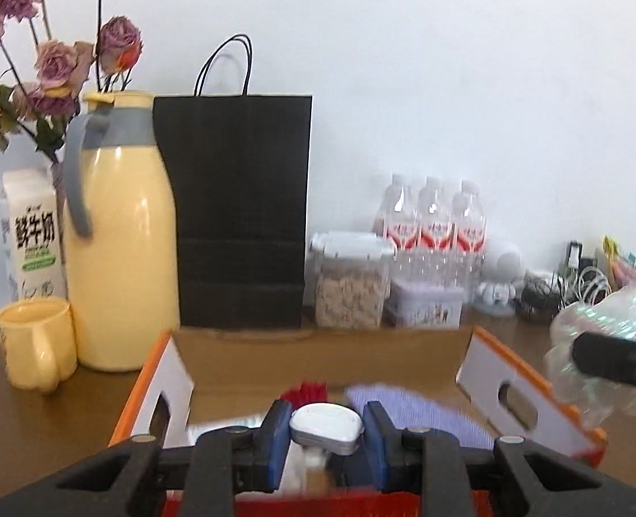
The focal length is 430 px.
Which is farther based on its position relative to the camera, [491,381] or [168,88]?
[168,88]

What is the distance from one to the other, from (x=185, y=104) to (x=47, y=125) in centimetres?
20.5

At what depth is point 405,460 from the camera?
93mm

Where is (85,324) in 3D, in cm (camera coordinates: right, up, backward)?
(-26.5, -6.9, -43.2)

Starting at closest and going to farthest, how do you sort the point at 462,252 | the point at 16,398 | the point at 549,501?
the point at 549,501
the point at 16,398
the point at 462,252

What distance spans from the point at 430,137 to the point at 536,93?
0.835 ft

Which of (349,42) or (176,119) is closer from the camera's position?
(176,119)

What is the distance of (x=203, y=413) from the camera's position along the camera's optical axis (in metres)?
0.377

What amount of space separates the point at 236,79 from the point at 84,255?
0.376m

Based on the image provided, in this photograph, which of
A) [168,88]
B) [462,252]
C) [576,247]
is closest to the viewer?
[168,88]

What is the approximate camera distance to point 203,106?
0.550 m

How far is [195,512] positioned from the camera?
63 mm

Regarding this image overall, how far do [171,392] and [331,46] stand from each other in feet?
1.890

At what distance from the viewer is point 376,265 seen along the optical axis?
594 mm

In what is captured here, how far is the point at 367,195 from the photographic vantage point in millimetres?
711

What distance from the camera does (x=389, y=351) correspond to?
1.423 feet

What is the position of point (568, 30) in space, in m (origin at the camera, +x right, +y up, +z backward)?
(0.509, 0.492, -0.688)

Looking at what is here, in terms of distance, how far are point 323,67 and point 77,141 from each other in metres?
0.428

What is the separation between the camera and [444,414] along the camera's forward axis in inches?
12.95

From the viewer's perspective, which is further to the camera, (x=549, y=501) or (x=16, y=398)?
(x=16, y=398)

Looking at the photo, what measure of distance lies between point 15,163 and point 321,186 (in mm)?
548

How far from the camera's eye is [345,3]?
2.074ft

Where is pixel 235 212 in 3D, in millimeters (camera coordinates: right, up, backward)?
(-112, 64, -579)
